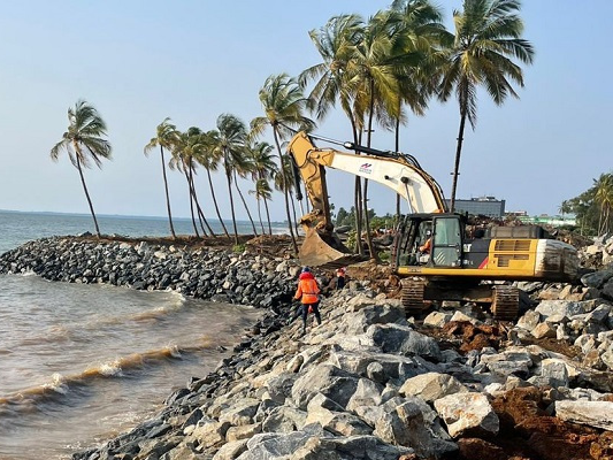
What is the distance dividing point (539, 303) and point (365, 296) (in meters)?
4.40

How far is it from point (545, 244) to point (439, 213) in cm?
231

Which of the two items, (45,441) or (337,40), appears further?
(337,40)

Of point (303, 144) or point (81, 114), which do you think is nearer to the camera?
point (303, 144)

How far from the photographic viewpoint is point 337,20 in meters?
26.6

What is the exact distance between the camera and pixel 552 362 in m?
7.79

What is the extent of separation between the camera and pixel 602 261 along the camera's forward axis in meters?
18.1

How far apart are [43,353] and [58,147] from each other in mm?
32223

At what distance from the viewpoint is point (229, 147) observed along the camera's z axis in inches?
1708

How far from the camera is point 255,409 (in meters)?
6.92

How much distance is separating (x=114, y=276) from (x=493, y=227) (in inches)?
864

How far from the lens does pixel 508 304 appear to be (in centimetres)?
1265

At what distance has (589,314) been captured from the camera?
11.2m

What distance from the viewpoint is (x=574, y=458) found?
5.49 metres

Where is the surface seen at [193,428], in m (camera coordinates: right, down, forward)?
(-1.29, 2.27, 7.46)

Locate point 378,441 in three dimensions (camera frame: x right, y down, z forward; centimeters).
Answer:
(60, 174, 538)

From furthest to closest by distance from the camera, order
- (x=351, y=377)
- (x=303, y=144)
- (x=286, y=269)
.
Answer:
1. (x=286, y=269)
2. (x=303, y=144)
3. (x=351, y=377)

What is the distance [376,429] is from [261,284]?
64.4 feet

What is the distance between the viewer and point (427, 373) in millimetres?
7122

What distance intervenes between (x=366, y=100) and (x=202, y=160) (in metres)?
22.8

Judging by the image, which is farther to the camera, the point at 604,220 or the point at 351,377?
the point at 604,220

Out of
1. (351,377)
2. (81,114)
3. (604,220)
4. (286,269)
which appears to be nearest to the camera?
(351,377)

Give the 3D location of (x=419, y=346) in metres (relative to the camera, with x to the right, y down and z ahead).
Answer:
(1.53, 1.59, 8.83)
